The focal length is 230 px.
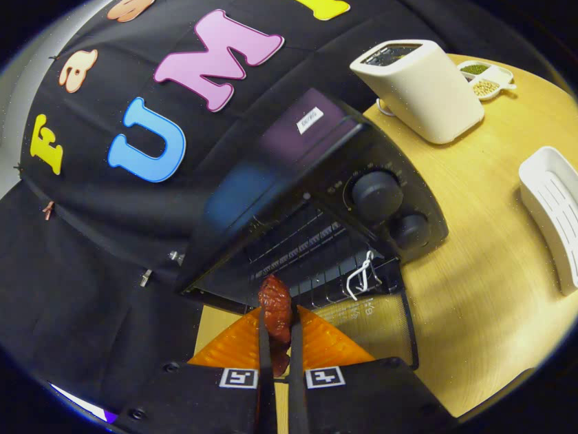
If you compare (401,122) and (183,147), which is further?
(183,147)

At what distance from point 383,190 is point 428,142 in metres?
0.27

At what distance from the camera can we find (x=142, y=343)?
0.68m

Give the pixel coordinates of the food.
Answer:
(275, 309)

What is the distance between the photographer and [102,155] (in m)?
0.64

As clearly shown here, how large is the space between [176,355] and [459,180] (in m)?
1.16

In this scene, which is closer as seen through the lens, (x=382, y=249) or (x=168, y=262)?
(x=382, y=249)

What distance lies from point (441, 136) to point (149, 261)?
111.3cm

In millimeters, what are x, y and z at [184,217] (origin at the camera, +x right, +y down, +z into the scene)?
(-426, 1, 849)

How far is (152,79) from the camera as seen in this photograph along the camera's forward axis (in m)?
0.50

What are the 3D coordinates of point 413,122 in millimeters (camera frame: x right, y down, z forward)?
(197, -168, 284)

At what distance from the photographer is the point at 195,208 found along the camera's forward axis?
838mm

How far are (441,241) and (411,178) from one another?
0.13m

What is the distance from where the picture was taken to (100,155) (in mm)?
635

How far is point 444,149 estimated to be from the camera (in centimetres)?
27.1

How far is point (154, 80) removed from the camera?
509 mm

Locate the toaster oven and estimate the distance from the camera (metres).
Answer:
(312, 187), 0.155 metres

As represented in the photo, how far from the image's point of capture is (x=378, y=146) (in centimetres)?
13.2

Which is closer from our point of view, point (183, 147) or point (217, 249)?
point (217, 249)
